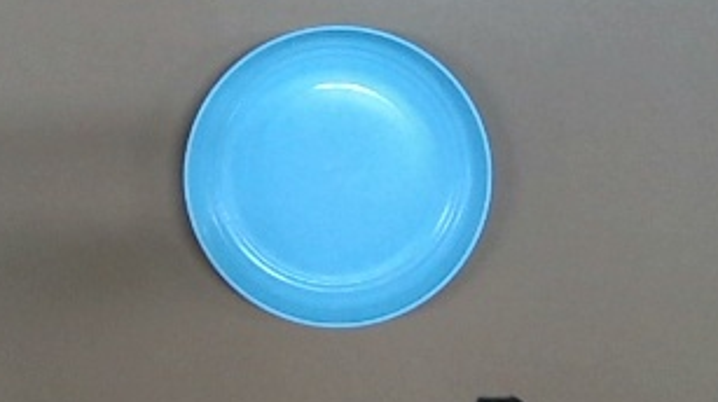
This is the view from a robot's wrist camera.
The blue plate: how wide? roughly 19.8 centimetres
Range to the blue plate? Roughly 60.1 centimetres.
